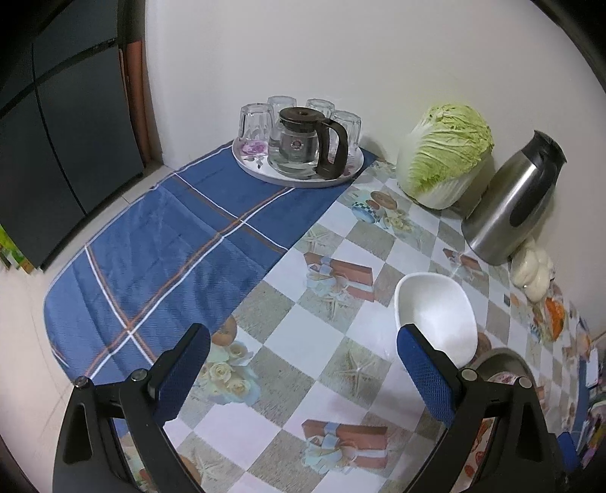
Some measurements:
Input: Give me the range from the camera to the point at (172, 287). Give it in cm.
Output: ~24.9 centimetres
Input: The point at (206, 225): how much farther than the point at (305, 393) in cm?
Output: ~10.5 centimetres
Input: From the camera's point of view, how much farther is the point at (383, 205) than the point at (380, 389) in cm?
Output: ~16.9 centimetres
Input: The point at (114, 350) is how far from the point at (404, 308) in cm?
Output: ~35.8 centimetres
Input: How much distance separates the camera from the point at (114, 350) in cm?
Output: ~19.0 centimetres
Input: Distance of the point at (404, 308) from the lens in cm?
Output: ~26.6 centimetres
